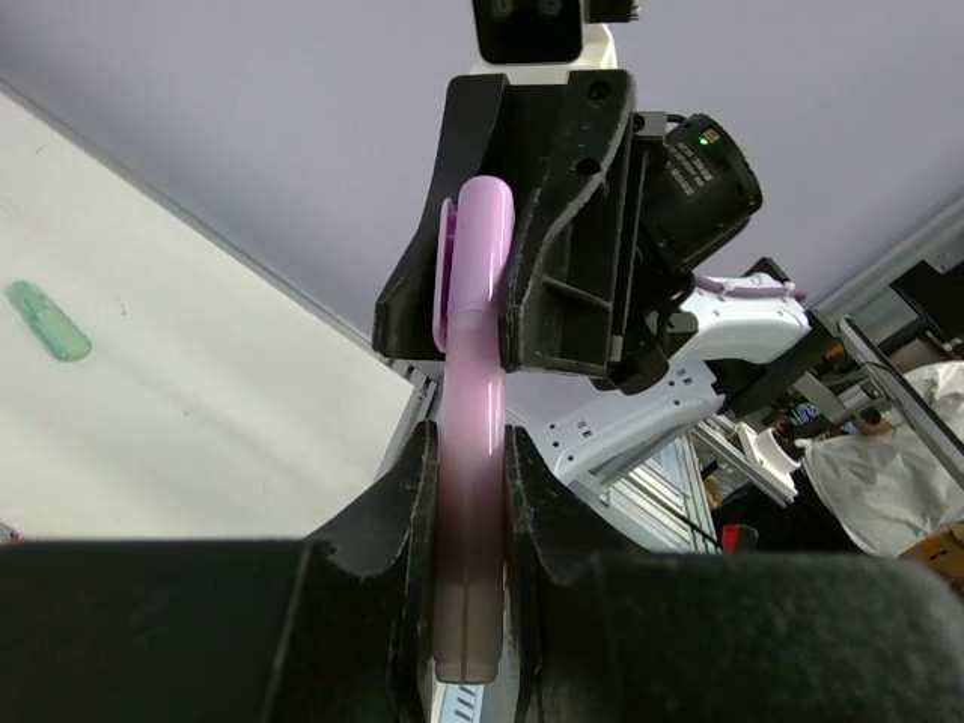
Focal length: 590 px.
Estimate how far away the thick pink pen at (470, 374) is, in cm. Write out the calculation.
Actual size ≈ 11.7 cm
Opposite edges: (463, 681), (476, 178)
Size in pixels = sqrt((476 - 463)^2 + (681 - 178)^2) = 503 px
Depth = focal length * actual size / size in pixels = 590 * 11.7 / 503 = 13.7 cm
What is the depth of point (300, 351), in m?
0.68
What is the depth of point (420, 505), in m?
0.10
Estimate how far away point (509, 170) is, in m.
0.19
